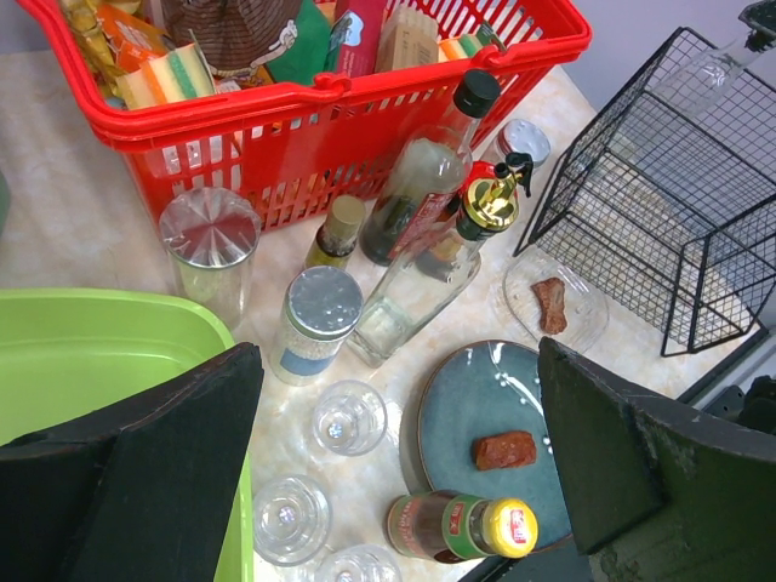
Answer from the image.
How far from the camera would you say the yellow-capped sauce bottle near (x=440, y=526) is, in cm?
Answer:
33.8 centimeters.
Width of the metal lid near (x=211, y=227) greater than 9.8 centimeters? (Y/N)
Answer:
N.
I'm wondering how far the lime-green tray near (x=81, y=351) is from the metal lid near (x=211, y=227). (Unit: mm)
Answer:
186 millimeters.
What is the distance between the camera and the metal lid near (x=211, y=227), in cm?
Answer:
34.0 centimeters.
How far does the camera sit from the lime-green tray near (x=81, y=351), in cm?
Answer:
41.0 centimeters.
